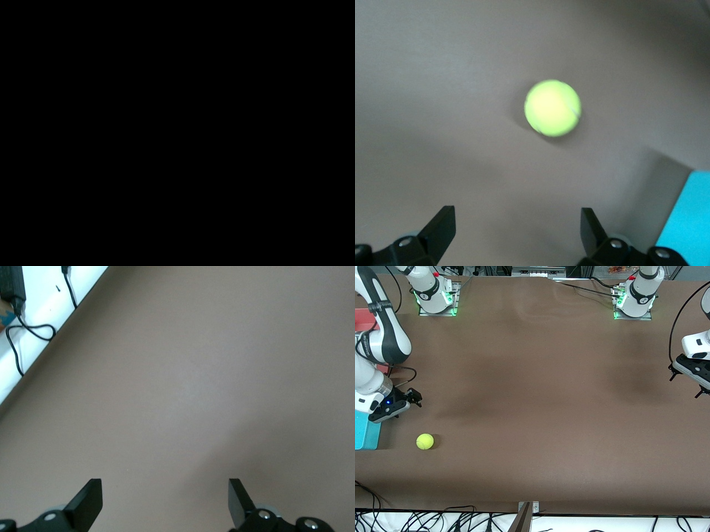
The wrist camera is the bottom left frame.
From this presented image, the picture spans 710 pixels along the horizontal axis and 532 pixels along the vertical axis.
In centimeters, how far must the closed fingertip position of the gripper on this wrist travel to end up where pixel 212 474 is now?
29.1

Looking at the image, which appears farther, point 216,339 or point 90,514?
point 216,339

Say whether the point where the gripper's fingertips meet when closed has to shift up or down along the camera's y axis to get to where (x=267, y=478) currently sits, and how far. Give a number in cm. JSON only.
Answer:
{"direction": "down", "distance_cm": 8.6}

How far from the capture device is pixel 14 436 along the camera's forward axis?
53.4cm

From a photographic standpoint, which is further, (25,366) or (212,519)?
(25,366)

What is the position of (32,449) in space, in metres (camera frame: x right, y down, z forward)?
(-0.361, 0.119, 0.522)

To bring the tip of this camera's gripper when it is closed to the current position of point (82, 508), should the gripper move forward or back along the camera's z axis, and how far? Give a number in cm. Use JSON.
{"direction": "back", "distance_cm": 4.3}

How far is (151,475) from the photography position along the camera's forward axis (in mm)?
459

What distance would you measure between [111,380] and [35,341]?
0.214 meters

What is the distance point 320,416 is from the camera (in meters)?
0.395

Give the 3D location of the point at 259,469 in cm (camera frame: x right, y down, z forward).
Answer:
(15.6, 13.1, 41.4)

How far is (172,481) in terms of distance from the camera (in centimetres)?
44.8

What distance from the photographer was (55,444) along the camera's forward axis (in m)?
0.509

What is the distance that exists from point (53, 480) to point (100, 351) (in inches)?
12.88

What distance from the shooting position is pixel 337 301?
1.296 feet

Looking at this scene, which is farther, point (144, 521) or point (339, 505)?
point (144, 521)

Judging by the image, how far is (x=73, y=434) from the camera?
50.0cm

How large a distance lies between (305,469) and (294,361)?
0.663 ft

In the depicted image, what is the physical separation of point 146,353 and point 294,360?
0.298 m

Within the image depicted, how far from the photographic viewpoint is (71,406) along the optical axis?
50.3cm

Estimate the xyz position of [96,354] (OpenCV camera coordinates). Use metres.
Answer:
(-0.190, -0.108, 0.493)

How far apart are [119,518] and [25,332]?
0.480 m

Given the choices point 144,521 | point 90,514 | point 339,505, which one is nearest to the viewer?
point 90,514

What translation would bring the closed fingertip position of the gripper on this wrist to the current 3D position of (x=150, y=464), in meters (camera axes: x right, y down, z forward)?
(-0.052, 0.072, 0.296)

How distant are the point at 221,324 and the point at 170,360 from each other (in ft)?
0.416

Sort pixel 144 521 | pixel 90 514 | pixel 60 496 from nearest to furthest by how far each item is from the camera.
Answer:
pixel 90 514 < pixel 144 521 < pixel 60 496

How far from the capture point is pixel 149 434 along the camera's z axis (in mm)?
463
